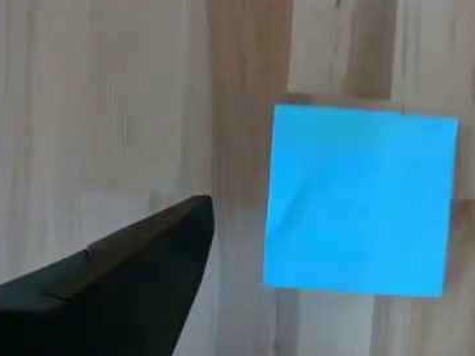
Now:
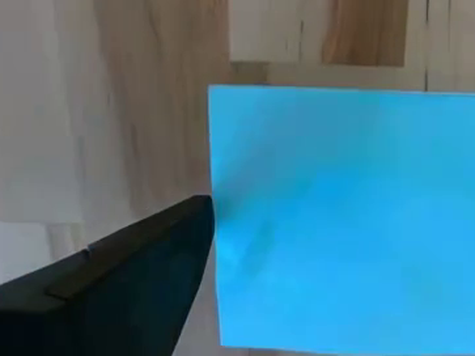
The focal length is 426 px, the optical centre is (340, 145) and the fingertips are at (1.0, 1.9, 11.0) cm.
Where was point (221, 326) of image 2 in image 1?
[265, 268]
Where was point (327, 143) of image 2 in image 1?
[345, 140]
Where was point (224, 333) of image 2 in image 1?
[266, 274]
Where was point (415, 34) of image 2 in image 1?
[397, 81]
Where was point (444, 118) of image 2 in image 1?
[413, 128]
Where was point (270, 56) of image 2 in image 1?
[311, 90]
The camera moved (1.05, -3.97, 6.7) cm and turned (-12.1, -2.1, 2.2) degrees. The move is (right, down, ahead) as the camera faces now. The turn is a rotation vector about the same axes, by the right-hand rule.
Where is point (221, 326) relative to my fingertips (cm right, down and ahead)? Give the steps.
Match in image 1: (265, 268)
Lens distortion: small
With the camera's turn undone = (265, 268) rotated by (12.1, 2.1, -2.2) degrees = (286, 177)
Shift in y = 177 - 326 = -149 px
Pixels from centre = 177 - 145 = 32 px
Depth = (focal length * move down - pixels from centre * move ahead) / shift = (426 * (-3.97) - 32 * 6.7) / (-149) = (-1691.22 - 214.4) / (-149) = -1905.62 / (-149) = 12.8 cm
Right of the camera = (x - centre x) * depth / focal length = (221 - 340) * 12.8 / 426 = -3.6 cm
Down from the camera = (y - centre y) * depth / focal length = (326 - 145) * 12.8 / 426 = 5.4 cm
Offset = (right, down, depth) - fingertips = (-3.6, 5.4, 12.8) - (1.0, 1.9, 11.0) = (-4.6, 3.5, 1.8) cm
Would the fingertips close on that exact spot? no
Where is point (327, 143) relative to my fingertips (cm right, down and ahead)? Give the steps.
Match in image 1: (345, 140)
Lens distortion: small
With the camera's turn undone = (345, 140) rotated by (12.1, 2.1, -2.2) degrees = (359, 48)
Shift in y = 48 - 143 = -95 px
Pixels from centre = 48 - 145 = -97 px
Depth = (focal length * move down - pixels from centre * move ahead) / shift = (426 * (-3.97) - (-97) * 6.7) / (-95) = (-1691.22 - (-649.9)) / (-95) = -1041.32 / (-95) = 11.0 cm
Right of the camera = (x - centre x) * depth / focal length = (327 - 340) * 11.0 / 426 = -0.3 cm
Down from the camera = (y - centre y) * depth / focal length = (143 - 145) * 11.0 / 426 = -0.1 cm
Offset = (right, down, depth) - fingertips = (-0.3, -0.1, 11.0) - (1.0, 1.9, 11.0) = (-1.3, -2.0, 0.0) cm
Would the fingertips close on that exact spot? no
